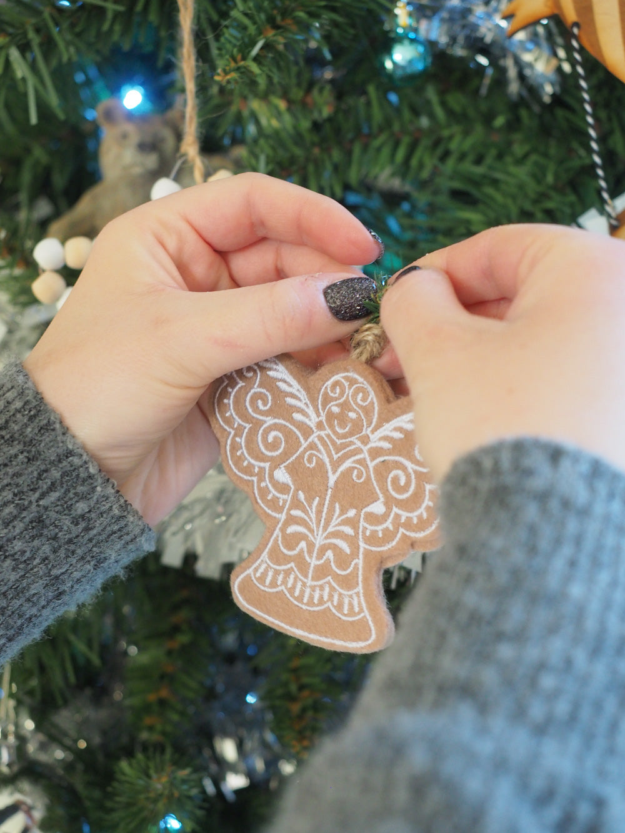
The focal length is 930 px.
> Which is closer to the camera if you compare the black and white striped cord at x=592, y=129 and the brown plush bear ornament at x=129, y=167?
The black and white striped cord
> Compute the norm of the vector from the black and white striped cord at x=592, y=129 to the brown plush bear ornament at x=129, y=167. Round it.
About 21 cm
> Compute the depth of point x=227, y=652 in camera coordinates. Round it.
About 48 cm
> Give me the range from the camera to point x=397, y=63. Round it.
About 40 cm
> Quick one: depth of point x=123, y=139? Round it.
About 43 cm
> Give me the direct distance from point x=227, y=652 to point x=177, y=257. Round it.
About 22 cm
